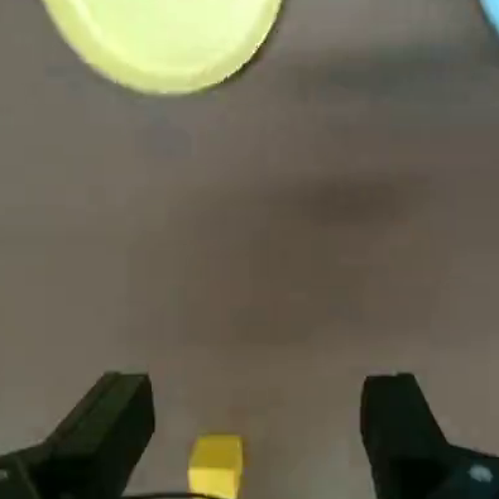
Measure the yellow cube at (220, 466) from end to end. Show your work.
Physical size ~ 5.7 cm
Endpoints: (189, 461), (242, 470)
Size in the image = sqrt((242 - 189)**2 + (470 - 461)**2) = 54 px
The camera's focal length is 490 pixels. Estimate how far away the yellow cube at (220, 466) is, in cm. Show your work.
Distance from the camera = focal length * physical size / size in the image = 490 * 5.7 / 54 = 51.7 cm
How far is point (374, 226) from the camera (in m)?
0.437
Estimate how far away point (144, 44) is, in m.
0.384
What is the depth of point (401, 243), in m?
0.442
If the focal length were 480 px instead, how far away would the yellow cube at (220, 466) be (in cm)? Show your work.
Distance from the camera = focal length * physical size / size in the image = 480 * 5.7 / 54 = 50.7 cm
